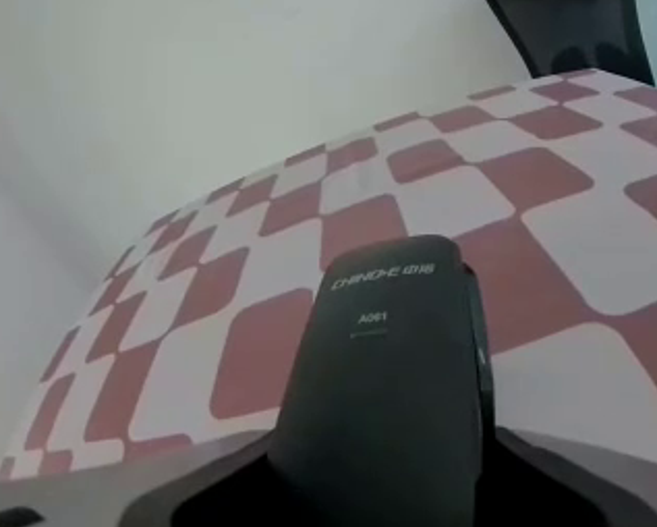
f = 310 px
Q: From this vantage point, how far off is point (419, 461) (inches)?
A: It's roughly 2.8 in from the lens.
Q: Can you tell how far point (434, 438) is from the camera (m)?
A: 0.074 m, roughly.
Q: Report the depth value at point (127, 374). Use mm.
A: It's 228 mm away.
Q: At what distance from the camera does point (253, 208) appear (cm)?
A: About 36.6 cm.
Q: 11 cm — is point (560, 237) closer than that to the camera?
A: nope
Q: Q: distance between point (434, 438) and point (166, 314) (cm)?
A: I'd say 25.9 cm.
